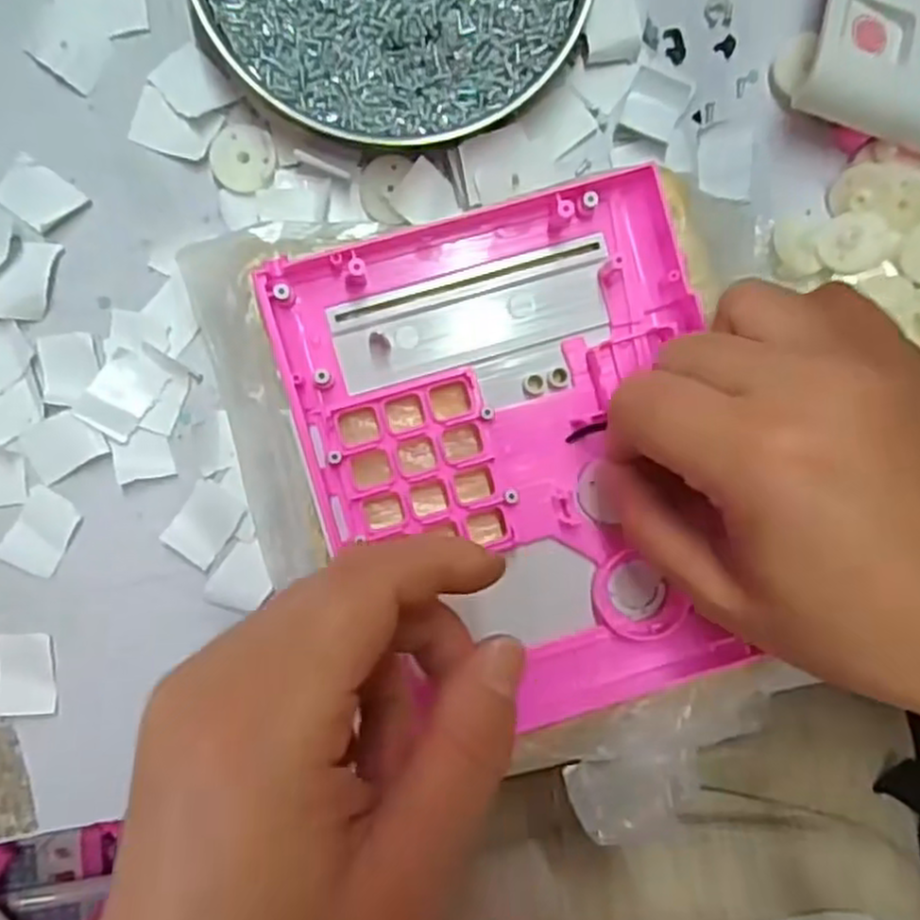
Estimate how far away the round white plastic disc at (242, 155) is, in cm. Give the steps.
Opposite edges: (242, 123), (242, 194)
Real span ≈ 2.5 cm
Apparent span = 194 - 123 = 71 px
Focal length ≈ 750 px
Distance from the camera = focal length * real span / apparent span = 750 * 2.5 / 71 = 26.4 cm
